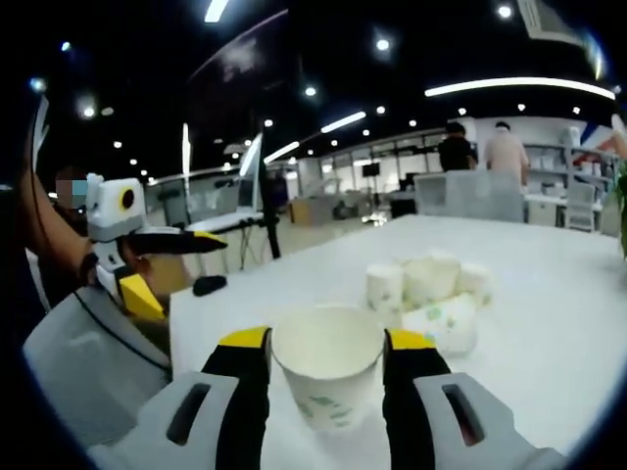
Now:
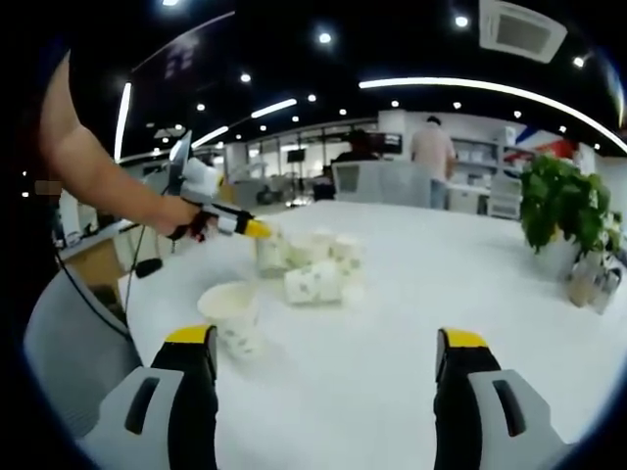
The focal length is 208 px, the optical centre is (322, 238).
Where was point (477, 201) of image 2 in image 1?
[555, 212]
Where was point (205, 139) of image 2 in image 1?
[276, 155]
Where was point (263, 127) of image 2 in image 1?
[334, 142]
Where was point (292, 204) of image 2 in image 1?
[369, 219]
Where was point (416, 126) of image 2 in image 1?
[487, 134]
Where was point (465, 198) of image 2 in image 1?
[544, 209]
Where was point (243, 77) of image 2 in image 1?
[308, 91]
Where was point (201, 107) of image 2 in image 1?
[269, 122]
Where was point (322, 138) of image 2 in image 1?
[395, 151]
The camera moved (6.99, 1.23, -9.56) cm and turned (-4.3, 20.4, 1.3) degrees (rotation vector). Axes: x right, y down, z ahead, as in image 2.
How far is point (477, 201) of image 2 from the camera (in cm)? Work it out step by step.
Match in image 1: (555, 212)
Lens distortion: too large to triangulate
Depth by eye ≈ 210.5 cm
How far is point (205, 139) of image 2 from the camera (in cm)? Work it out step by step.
Match in image 1: (276, 155)
Lens distortion: too large to triangulate
Depth by eye ≈ 482.5 cm
